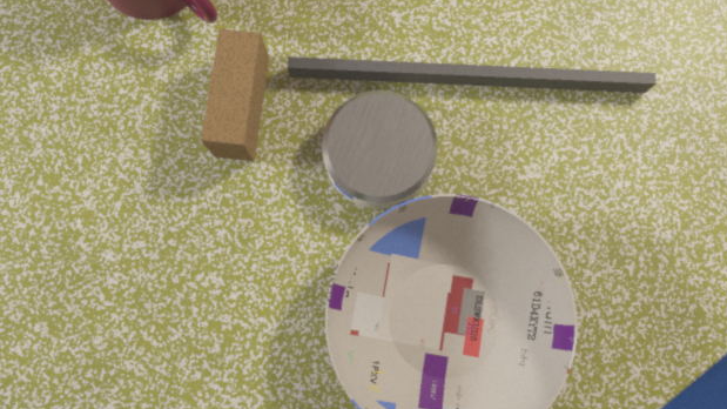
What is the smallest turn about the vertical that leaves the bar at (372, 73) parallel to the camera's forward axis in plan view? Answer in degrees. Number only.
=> 86
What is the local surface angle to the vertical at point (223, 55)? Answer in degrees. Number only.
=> 90
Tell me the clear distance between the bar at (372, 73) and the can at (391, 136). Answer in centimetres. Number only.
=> 1.7
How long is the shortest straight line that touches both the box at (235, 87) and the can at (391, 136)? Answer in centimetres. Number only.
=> 5.2
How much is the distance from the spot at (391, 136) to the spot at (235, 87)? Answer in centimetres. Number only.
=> 11.8
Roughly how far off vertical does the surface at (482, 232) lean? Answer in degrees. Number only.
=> 49
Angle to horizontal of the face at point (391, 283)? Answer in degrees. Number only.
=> 26
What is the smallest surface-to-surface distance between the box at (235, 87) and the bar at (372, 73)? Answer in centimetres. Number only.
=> 1.8
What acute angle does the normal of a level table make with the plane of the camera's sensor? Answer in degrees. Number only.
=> 81
